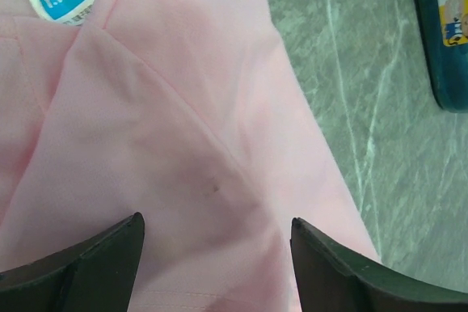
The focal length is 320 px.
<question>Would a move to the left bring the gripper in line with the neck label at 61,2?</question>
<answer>yes</answer>
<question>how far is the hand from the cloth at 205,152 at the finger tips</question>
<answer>around 3.8cm</answer>
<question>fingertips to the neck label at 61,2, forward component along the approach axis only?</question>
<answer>around 5.8cm</answer>
